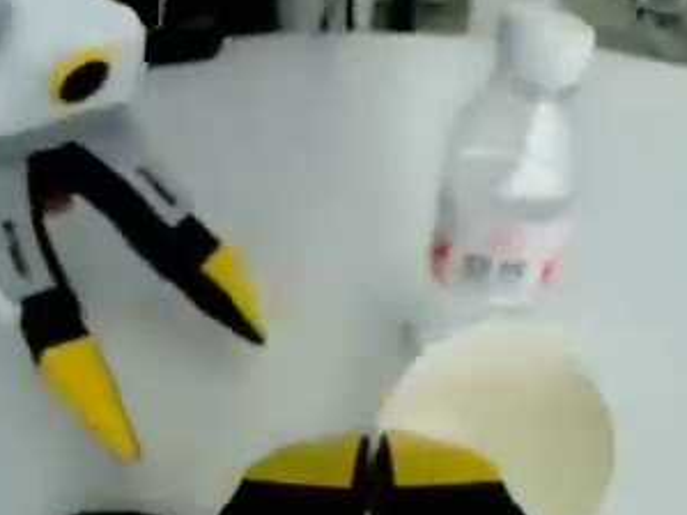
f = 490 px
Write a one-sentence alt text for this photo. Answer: A robot gripper with yellow-tipped fingers is at a pale cup near a clear bottle on a white table, with another gripper at the left.
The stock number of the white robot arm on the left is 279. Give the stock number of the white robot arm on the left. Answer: 279
Pick the farther one: the spot at pixel (246, 293) or the spot at pixel (8, 155). Answer: The spot at pixel (246, 293)
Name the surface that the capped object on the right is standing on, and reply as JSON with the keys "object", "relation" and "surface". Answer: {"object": "clear bottle", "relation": "on", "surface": "white table"}
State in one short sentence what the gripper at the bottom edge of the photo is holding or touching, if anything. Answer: Its closed fingertips appear to be at the rim of the pale cup.
What's the camera's distance to the spot at pixel (228, 385)? Answer: About 24.0 cm
Can you see whether the spot at pixel (155, 343) or the spot at pixel (639, 237) is farther from the camera? Answer: The spot at pixel (639, 237)
Pick the nearer of the cup at (508, 428) and the bottle at (511, 175). Answer: The cup
